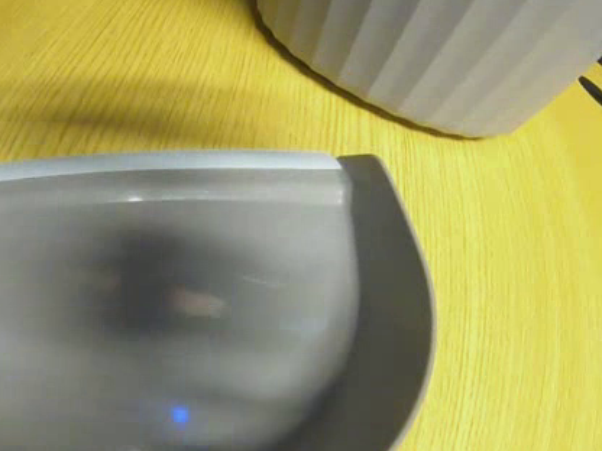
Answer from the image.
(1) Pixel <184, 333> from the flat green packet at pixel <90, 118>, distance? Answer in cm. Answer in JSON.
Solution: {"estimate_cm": null}
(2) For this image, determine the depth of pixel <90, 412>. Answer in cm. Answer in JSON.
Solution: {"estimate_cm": 13.1}
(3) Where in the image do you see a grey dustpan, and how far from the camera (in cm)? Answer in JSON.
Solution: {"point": [130, 333], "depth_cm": 14.9}
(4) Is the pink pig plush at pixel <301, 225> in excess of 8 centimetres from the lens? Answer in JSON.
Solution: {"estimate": null}
